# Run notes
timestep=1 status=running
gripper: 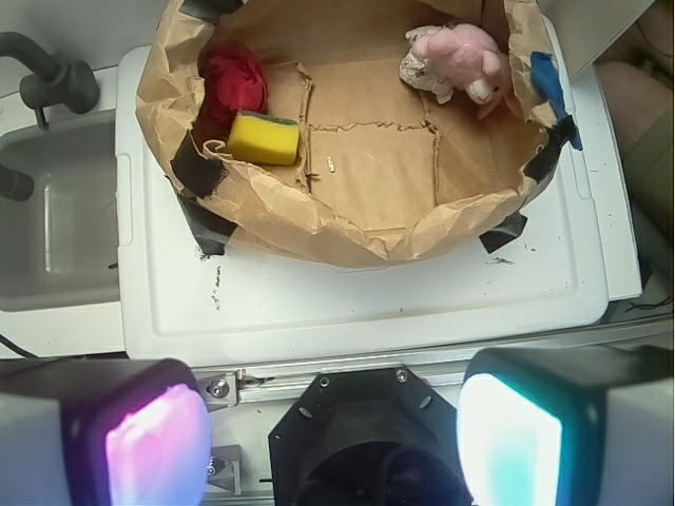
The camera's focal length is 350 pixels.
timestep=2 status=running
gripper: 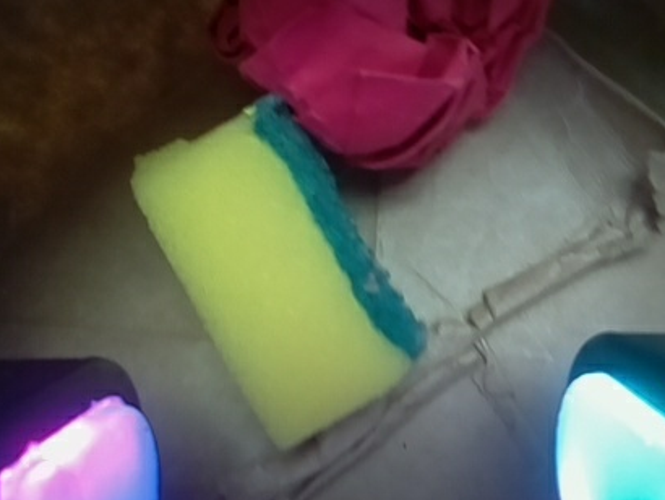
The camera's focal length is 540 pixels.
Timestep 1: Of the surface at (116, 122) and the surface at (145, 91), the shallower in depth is the surface at (145, 91).
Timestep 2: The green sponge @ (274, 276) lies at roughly 8.3 cm from the camera.
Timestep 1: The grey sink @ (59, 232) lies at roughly 38.9 cm from the camera.
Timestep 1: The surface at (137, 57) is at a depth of 32.4 cm.
